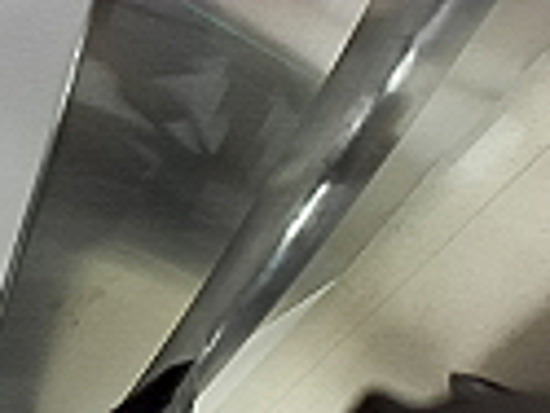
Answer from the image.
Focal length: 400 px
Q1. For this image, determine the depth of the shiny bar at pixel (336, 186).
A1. ~16.4 centimeters

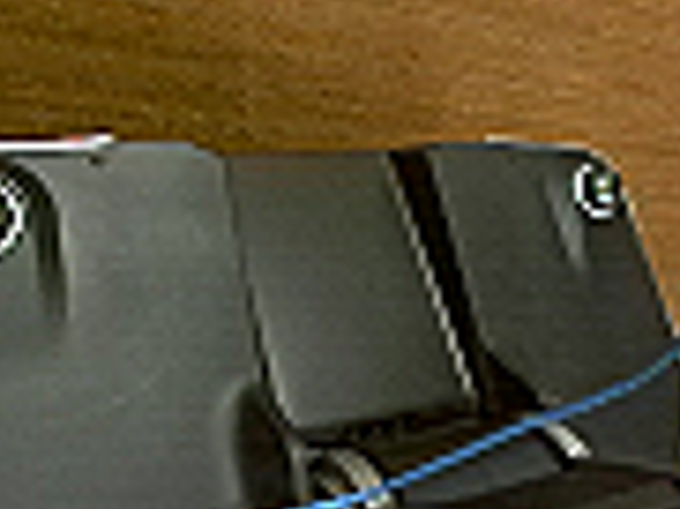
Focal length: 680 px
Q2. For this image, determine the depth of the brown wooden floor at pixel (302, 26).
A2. ~79.5 centimeters

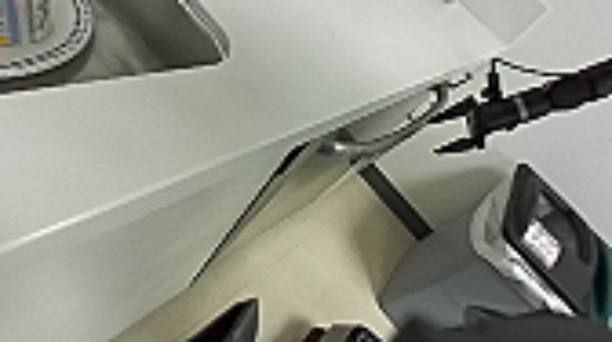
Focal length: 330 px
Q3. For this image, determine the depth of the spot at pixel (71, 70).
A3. ~40.0 centimeters

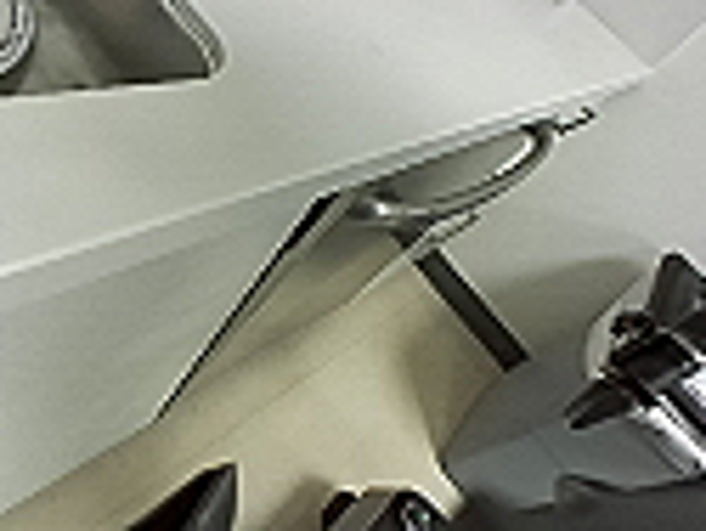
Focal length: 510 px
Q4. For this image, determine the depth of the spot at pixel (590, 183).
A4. ~145.1 centimeters

